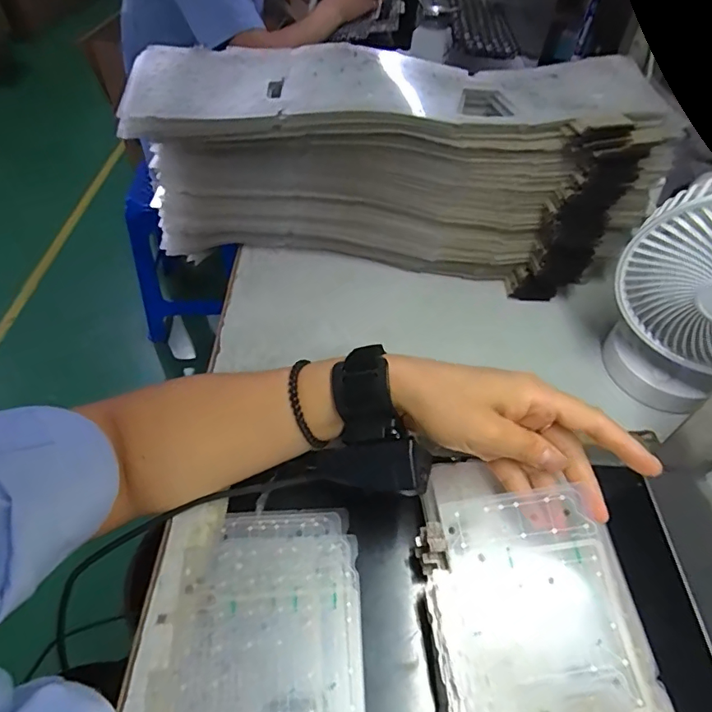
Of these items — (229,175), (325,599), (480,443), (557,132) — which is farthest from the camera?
(229,175)

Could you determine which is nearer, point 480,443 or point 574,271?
point 480,443

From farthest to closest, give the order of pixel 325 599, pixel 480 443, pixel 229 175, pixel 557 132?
pixel 229 175
pixel 557 132
pixel 325 599
pixel 480 443

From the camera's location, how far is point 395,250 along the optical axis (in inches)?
19.74

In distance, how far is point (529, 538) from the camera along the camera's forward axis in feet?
0.992

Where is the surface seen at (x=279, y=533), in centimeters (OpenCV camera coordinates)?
(-5.3, 12.3, 34.7)

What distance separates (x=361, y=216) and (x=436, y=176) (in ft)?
0.271

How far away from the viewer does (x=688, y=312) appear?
364mm

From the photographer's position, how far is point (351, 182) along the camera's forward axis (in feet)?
1.522

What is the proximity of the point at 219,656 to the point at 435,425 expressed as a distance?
18.9cm

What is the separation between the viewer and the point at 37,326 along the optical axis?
1.610 meters

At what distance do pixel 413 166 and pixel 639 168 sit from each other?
0.188m

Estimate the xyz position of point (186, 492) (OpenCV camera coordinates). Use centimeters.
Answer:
(-11.4, 9.1, 33.6)

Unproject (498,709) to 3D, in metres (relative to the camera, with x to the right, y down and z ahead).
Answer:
(0.074, 0.183, 0.259)

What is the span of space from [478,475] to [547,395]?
85mm

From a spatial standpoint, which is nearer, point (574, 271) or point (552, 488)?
point (552, 488)

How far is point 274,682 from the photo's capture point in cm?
29.2

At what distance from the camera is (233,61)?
46.4 centimetres

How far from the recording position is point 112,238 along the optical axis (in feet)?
5.947

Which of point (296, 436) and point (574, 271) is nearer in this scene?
point (296, 436)

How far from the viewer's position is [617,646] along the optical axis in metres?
0.280

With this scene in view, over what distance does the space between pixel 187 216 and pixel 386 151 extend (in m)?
0.215

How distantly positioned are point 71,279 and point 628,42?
1.777m
